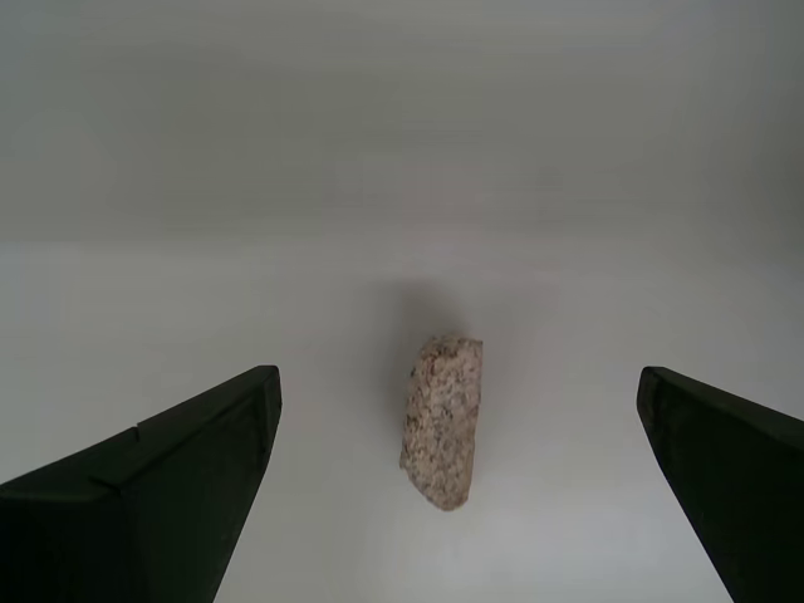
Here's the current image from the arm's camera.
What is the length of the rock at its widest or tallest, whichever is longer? 6.0 centimetres
